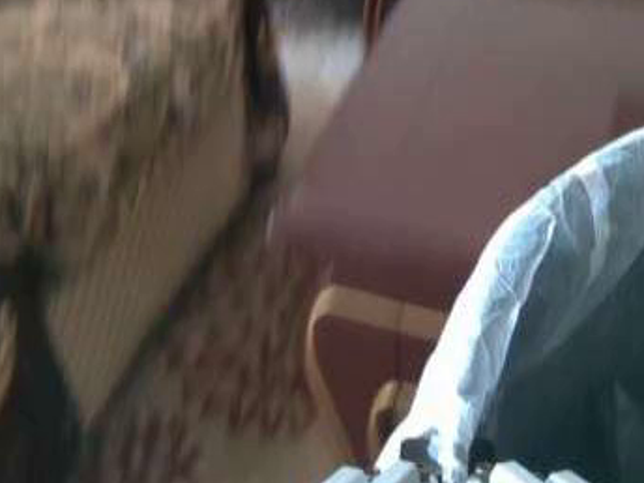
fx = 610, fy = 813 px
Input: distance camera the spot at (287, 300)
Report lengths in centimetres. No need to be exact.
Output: 128 centimetres.
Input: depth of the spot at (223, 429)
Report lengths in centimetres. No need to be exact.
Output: 108 centimetres.
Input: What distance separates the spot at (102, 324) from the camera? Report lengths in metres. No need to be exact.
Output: 1.03 metres.
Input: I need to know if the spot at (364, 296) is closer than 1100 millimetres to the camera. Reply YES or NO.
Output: YES.
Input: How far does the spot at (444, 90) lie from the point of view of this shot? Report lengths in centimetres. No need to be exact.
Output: 76 centimetres.
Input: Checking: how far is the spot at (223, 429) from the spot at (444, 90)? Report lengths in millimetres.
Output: 596 millimetres.
